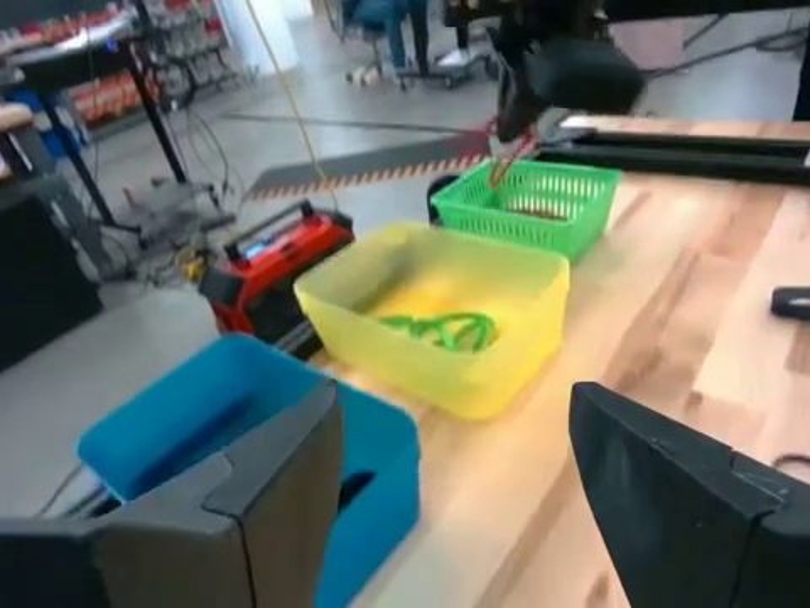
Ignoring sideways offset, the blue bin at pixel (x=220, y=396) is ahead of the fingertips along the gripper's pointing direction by 25cm.
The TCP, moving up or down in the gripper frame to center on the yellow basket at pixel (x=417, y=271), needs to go 8cm down.
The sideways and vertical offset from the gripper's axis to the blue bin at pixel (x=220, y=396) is 15cm left and 14cm down.
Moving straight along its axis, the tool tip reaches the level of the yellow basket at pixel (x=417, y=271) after 39cm.
